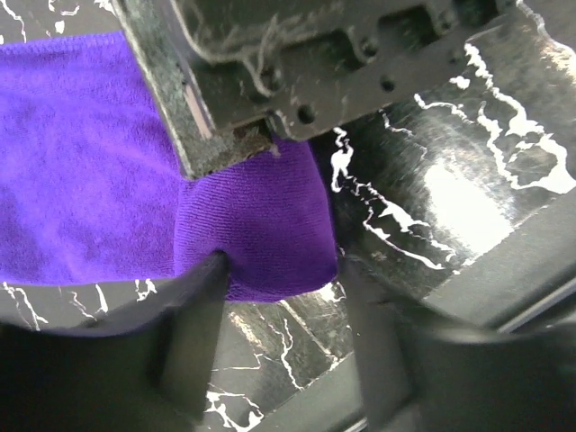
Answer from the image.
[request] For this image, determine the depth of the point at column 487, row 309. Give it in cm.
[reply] 16.9 centimeters
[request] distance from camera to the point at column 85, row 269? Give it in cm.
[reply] 21.6 centimeters
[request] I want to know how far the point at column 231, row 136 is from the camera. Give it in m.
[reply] 0.074 meters
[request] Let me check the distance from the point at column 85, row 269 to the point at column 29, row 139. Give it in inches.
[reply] 3.5 inches
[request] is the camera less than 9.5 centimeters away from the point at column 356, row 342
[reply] no
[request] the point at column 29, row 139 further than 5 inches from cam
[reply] yes
